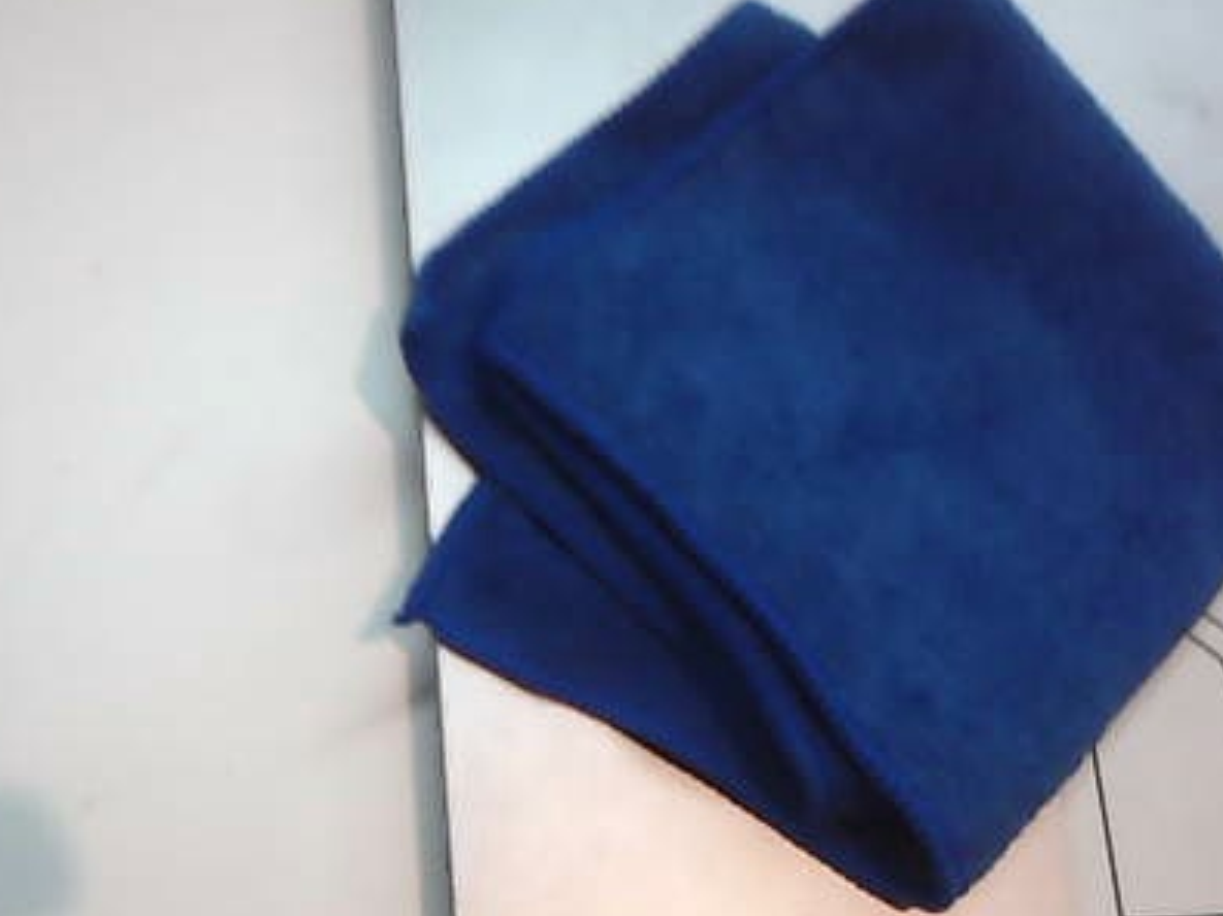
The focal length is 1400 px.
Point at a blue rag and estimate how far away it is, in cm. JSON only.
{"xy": [871, 413], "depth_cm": 29.7}
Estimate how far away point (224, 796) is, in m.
0.307
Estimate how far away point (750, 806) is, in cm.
29.1
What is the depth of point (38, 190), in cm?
33.5
